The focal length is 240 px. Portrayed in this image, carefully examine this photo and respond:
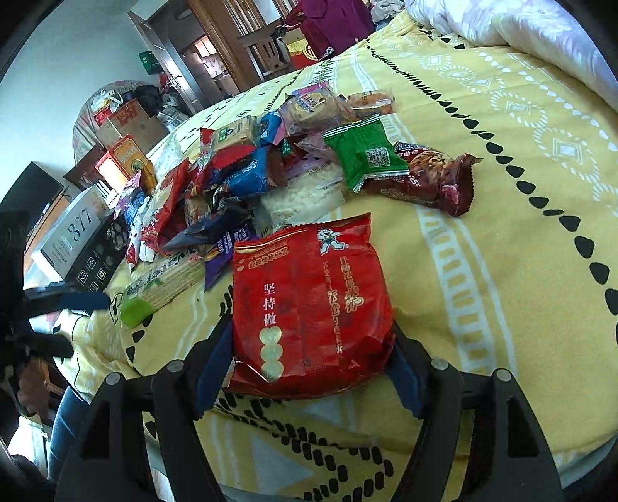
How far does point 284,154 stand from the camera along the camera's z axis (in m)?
0.19

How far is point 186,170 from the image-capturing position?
0.23 m

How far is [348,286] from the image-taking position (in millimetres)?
96

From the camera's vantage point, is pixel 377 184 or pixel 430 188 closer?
pixel 430 188

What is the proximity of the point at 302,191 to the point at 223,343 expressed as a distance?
13.3cm

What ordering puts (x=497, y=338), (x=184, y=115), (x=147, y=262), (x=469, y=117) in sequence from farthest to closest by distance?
(x=184, y=115) → (x=147, y=262) → (x=469, y=117) → (x=497, y=338)

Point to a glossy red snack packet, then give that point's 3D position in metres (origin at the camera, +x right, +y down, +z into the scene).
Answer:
(309,309), at (0.000, 0.021, 0.093)

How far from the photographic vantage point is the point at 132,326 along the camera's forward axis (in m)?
0.17

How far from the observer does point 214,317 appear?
143mm

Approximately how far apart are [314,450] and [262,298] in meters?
0.08

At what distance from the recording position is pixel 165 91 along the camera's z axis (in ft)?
5.23

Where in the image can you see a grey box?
(73, 232)

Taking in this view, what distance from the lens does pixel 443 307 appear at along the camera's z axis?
95 mm

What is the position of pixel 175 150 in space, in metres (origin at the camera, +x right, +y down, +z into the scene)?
(-0.189, -0.152, 0.276)

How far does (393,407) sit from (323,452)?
41 mm

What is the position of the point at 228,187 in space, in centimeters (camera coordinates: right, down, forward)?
(-6.7, -5.9, 18.5)

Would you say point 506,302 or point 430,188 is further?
point 430,188

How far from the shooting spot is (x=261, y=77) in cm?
154.4

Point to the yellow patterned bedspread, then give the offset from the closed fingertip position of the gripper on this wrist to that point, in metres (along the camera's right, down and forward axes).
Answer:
[502, 239], offset (0.107, -0.046, -0.030)

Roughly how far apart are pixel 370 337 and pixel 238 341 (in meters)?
0.05
